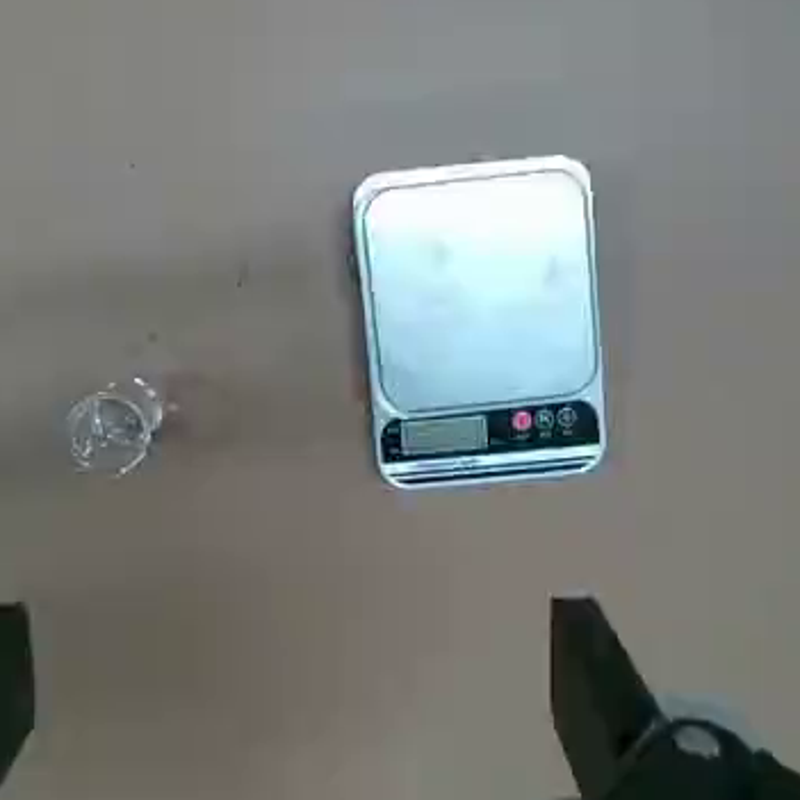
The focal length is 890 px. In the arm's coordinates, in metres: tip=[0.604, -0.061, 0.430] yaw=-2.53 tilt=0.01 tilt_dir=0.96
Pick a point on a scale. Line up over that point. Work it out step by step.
Scale: at (477, 256)
Going straight down, the gripper lands at: (341, 303)
Offset right in the image: about 0.083 m
Offset up in the image: about 0.032 m
Image right, in the arm's axes = (cos(yaw), sin(yaw)) = (cos(-2.53), sin(-2.53)) = (-0.819, -0.574)
Image up, in the arm's axes = (-sin(yaw), cos(yaw)) = (0.574, -0.819)
Move = offset right * image right + offset up * image up = 0.083 * (-0.819, -0.574) + 0.032 * (0.574, -0.819) = (-0.050, -0.074) m
New position = tip + move = (0.604, -0.061) + (-0.050, -0.074) = (0.554, -0.135) m
Length of the move = sqrt((-0.050)^2 + (-0.074)^2) = 0.089 m
Lined up before moving (within 0.02 m)? 0.089 >= 0.02, so no
